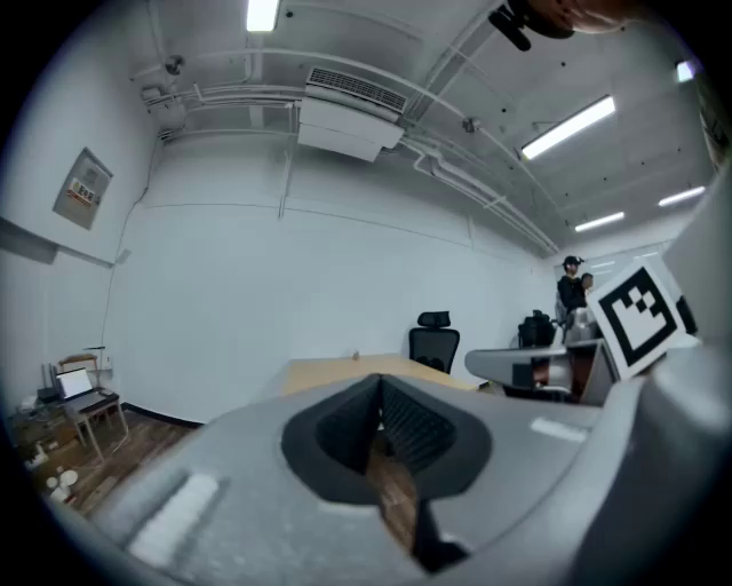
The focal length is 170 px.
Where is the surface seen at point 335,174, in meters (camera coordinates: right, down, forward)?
(-0.439, -1.339, 1.751)

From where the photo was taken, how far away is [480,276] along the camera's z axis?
2442 millimetres

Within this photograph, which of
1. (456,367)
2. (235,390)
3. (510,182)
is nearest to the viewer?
(235,390)

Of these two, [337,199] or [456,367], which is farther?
[456,367]

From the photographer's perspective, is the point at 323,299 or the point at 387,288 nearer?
the point at 323,299

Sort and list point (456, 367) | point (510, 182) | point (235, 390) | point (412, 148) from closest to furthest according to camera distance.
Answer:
point (235, 390) → point (412, 148) → point (456, 367) → point (510, 182)

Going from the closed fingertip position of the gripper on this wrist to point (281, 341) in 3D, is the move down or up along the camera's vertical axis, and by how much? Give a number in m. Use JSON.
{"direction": "down", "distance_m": 0.399}

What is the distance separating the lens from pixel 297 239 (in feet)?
4.987

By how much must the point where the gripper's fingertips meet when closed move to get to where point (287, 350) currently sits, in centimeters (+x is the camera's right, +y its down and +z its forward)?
(-76.2, 48.2, 126.2)

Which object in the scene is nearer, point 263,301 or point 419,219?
point 263,301

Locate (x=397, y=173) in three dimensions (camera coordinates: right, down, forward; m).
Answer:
(0.327, -1.602, 2.087)

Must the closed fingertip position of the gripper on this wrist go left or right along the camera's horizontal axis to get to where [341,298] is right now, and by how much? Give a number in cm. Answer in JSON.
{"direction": "left", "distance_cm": 31.4}

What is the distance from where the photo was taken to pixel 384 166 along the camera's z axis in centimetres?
202.7

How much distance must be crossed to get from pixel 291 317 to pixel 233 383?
0.805m

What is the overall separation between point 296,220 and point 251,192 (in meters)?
0.573

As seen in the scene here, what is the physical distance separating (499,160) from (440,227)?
77.85 inches

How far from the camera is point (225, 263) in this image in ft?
4.060

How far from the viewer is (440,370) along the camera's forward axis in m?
1.405

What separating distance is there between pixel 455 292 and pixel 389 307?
1029mm

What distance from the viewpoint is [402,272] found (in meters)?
1.902

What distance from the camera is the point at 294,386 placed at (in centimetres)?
84.6

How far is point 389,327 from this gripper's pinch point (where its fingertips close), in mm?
1696

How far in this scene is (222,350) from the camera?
115.1 centimetres

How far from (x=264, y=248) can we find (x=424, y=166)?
2019mm

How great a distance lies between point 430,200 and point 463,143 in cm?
111.3

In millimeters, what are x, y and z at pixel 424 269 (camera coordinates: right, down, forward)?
(623, -249, 2032)

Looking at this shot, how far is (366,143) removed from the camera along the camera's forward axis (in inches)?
57.82
